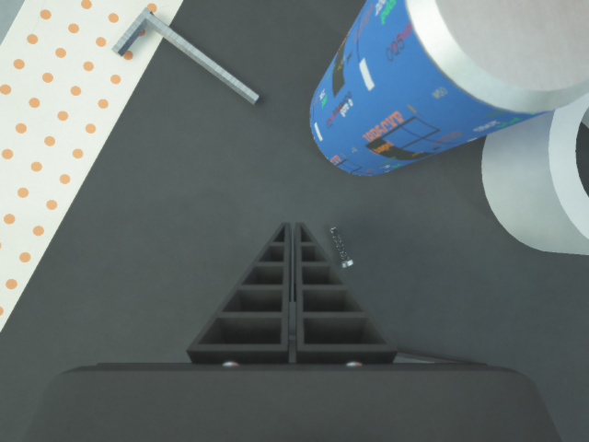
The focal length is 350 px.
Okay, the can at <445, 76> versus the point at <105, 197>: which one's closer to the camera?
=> The can at <445, 76>, by the look of it.
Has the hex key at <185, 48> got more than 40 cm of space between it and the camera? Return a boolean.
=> False
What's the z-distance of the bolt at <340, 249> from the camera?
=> I'd say 19.9 cm.
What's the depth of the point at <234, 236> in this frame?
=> The point at <234, 236> sits about 19.5 cm away.
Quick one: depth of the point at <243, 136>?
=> It's about 19.7 cm away.
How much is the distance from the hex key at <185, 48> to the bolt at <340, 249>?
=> roughly 13.7 cm
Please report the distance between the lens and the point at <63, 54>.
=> I'd say 18.5 cm.
